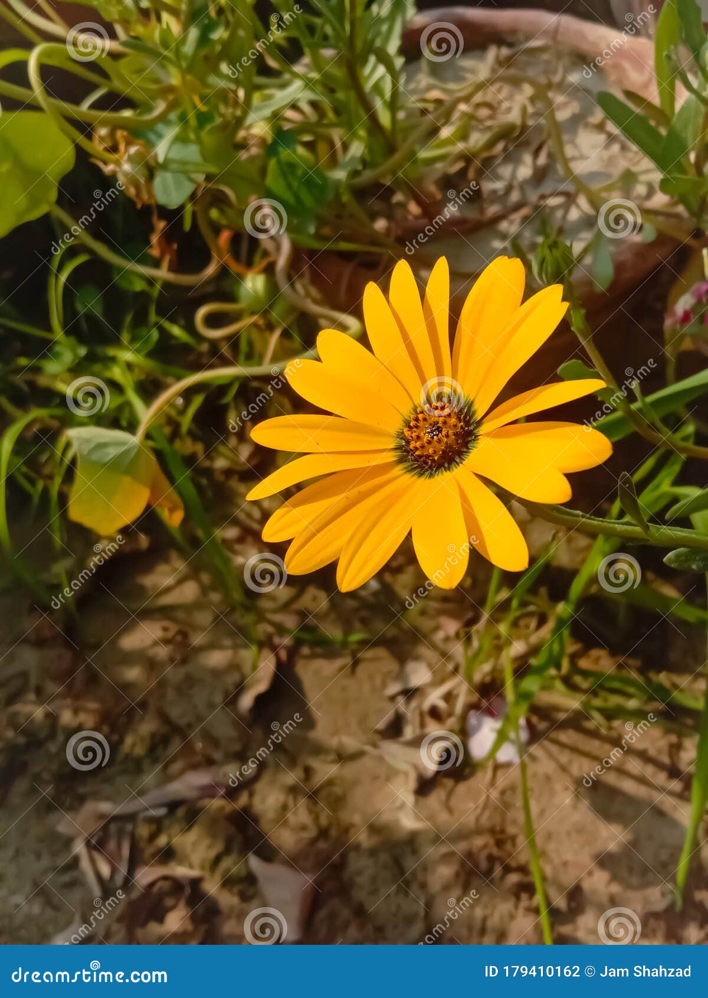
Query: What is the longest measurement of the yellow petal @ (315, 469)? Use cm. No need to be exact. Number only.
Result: 3
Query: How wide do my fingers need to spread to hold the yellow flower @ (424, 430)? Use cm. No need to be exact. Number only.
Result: 7
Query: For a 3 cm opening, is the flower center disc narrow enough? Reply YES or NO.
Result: YES
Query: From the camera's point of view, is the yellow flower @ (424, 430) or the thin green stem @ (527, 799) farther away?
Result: thin green stem
